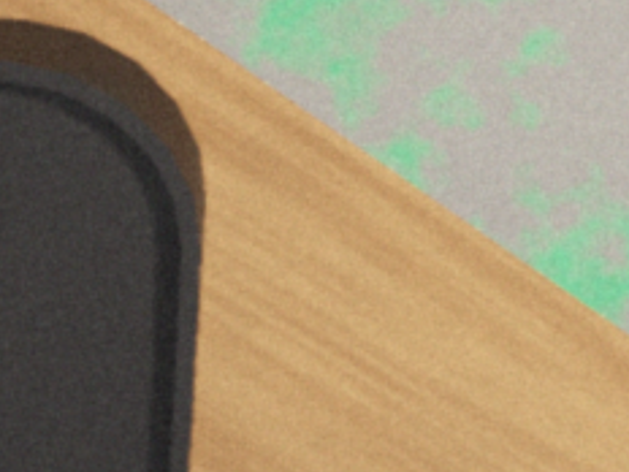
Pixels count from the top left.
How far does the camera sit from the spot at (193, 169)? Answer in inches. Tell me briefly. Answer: 8 in from the camera.
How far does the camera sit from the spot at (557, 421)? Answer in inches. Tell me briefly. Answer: 10 in from the camera.
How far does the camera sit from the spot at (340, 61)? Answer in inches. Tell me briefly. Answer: 8 in from the camera.
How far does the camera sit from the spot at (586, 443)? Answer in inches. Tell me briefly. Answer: 10 in from the camera.
